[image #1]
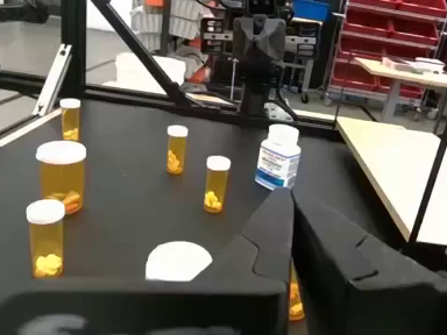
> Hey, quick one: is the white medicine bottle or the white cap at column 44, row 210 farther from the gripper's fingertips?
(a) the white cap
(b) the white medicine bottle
(b) the white medicine bottle
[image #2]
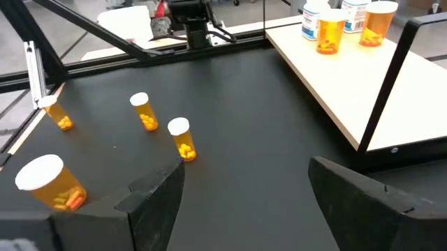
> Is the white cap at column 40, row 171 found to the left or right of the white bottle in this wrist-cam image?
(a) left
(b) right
(a) left
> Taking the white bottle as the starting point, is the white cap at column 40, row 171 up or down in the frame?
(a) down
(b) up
(a) down
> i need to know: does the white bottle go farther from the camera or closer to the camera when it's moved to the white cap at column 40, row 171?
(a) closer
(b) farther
(a) closer
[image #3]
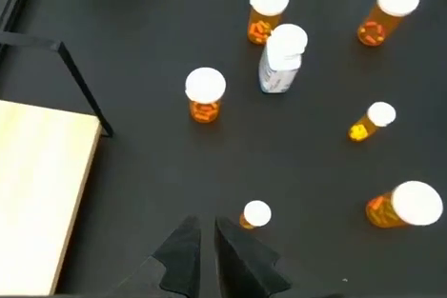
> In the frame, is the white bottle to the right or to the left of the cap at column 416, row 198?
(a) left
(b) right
(a) left
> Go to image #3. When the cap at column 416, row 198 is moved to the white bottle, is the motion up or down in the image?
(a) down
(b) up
(b) up
